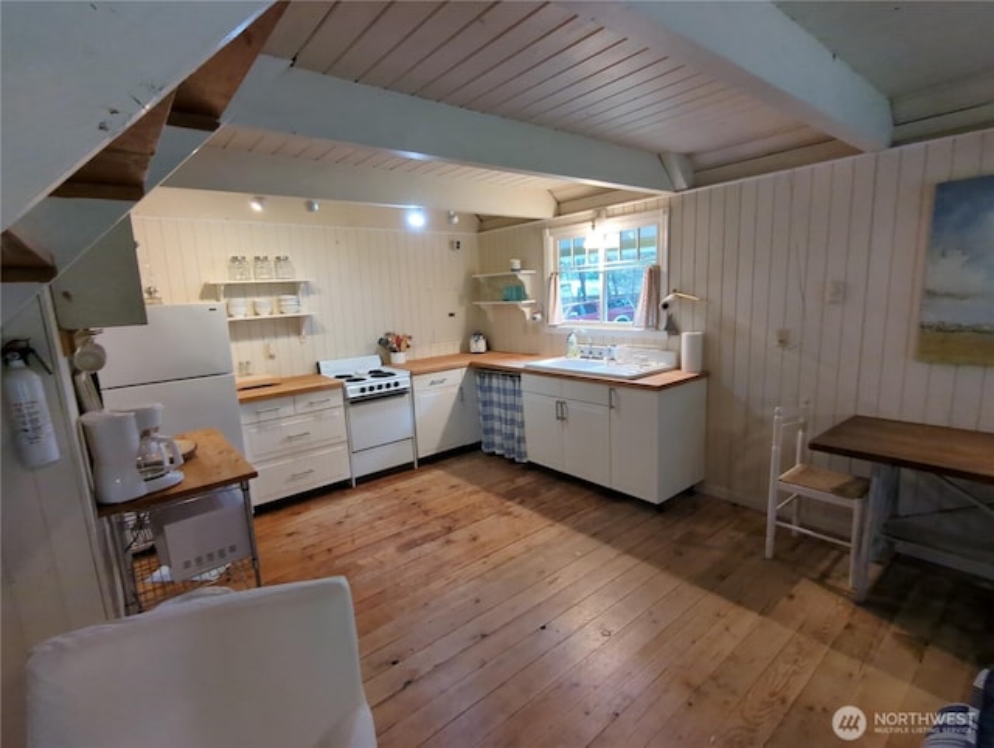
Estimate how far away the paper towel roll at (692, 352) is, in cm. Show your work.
Opposite edges: (691, 331), (691, 373)
Physical span ≈ 28.5 cm
Span in pixels = 373 - 331 = 42 px
Focal length ≈ 480 px
Distance from the camera = focal length * physical span / span in pixels = 480 * 28.5 / 42 = 325.7 cm
